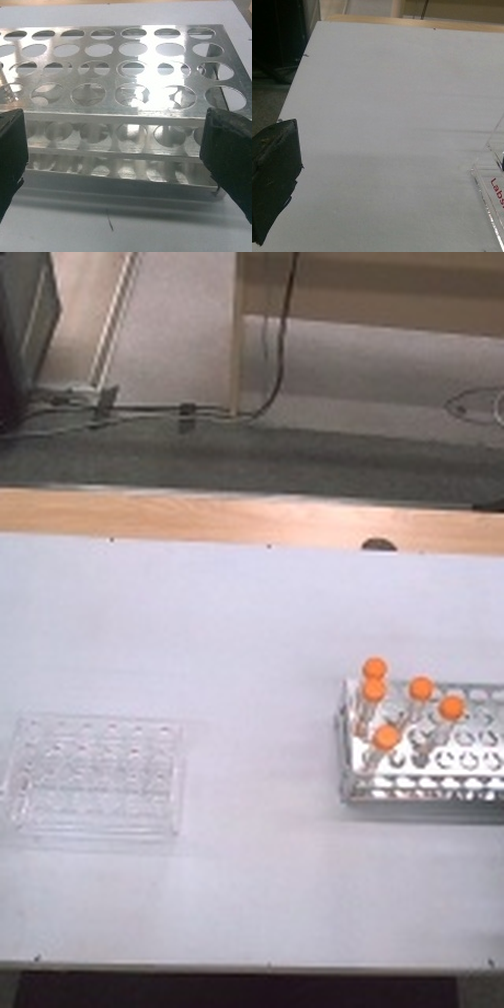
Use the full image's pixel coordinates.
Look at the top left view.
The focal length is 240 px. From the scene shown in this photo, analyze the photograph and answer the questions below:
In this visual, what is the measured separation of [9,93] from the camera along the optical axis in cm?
12.8

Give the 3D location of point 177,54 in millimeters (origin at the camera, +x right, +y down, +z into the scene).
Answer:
(32, -46, 156)

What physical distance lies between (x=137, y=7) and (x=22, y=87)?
0.321 metres

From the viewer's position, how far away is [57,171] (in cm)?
15.3

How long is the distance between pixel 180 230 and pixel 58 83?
0.116m

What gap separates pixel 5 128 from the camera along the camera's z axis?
0.077 meters

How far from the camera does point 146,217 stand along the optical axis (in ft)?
0.516

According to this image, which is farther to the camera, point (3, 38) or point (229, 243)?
point (3, 38)

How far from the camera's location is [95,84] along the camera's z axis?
133 millimetres

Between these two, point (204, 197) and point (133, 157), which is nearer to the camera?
point (133, 157)

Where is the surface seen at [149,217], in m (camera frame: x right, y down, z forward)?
(0.015, 0.059, 0.157)

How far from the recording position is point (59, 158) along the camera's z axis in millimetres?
152

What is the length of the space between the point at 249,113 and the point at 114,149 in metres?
0.068

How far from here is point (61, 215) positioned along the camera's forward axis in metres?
0.156

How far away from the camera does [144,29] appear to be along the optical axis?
181mm

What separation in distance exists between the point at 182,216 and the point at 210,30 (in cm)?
13.2

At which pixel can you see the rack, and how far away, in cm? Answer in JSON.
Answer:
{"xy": [95, 103], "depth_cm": 12.5}
